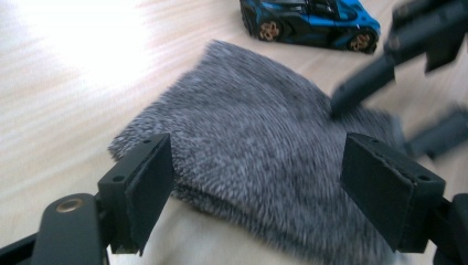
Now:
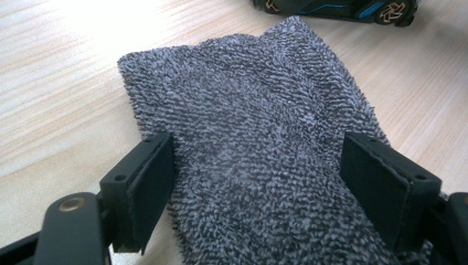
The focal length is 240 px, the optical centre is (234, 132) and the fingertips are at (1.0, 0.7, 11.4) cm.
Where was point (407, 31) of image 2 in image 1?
[373, 57]
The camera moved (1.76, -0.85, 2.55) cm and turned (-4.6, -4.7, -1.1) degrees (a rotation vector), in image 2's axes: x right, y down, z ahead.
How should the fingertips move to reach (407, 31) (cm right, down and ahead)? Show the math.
Match in image 1: (373, 57)
Lens distortion: small
Without the rotation = (373, 57) rotated by (4.6, 4.7, 1.1) degrees = (407, 34)
Disparity in y = 34 - 31 = 3 px, too small to triangulate
Depth: about 19.2 cm
Right of the camera: about 14.0 cm
Down from the camera: about -8.2 cm
From the fingertips = (right, down, depth) - fingertips = (14.0, -8.2, 19.2) - (1.0, 0.7, 11.4) = (13.0, -8.9, 7.8) cm
Between the fingers? no
